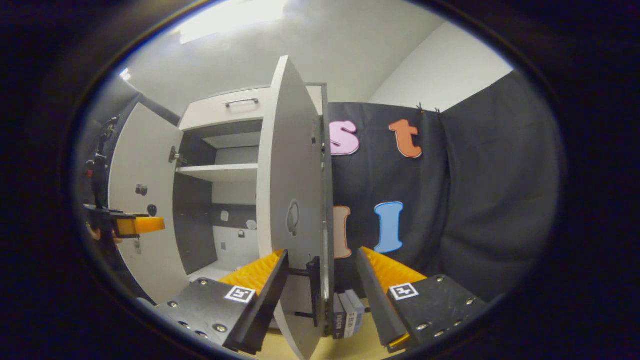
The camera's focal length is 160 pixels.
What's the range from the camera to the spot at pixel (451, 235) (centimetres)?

51.8

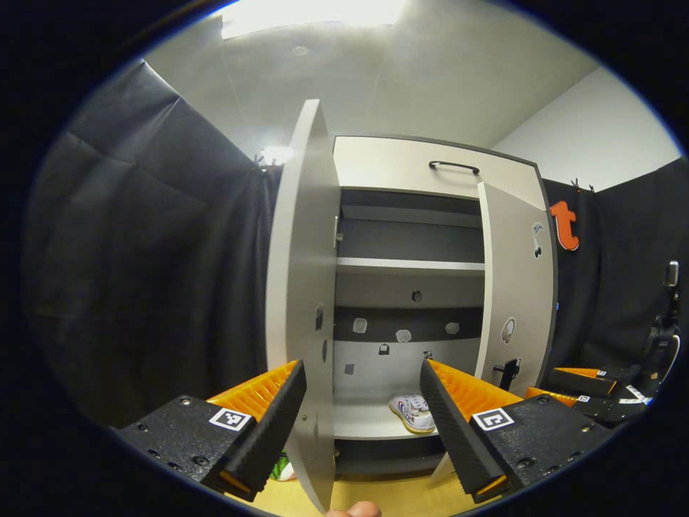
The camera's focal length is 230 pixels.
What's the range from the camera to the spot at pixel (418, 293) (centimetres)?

62.2

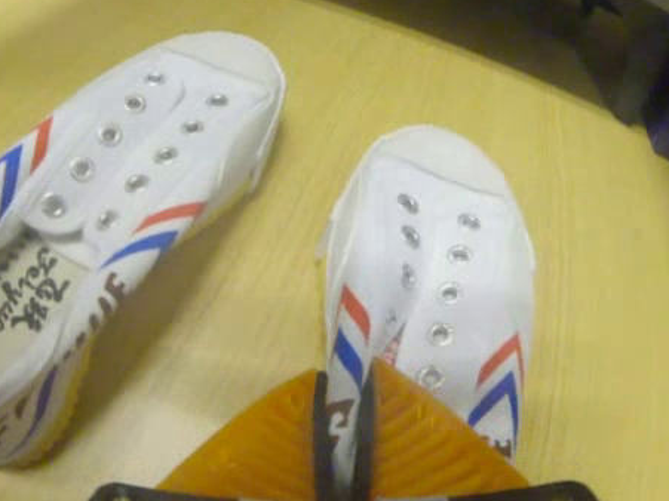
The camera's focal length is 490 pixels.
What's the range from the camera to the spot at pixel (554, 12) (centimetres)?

38.7

